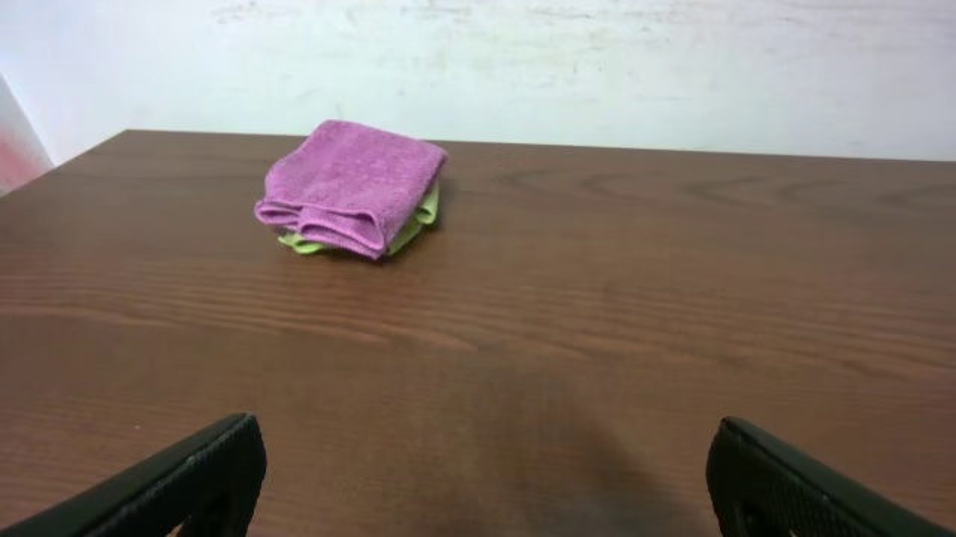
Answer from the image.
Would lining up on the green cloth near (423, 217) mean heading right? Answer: No
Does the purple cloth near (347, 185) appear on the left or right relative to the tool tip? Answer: Horizontally, the purple cloth near (347, 185) is offset from the gripper to the left.
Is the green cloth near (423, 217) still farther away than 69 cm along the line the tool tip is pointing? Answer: No
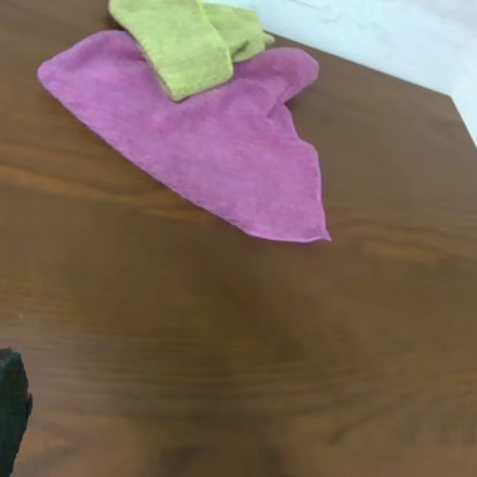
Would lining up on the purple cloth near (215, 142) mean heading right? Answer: No
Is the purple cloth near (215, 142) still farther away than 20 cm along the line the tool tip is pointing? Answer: Yes
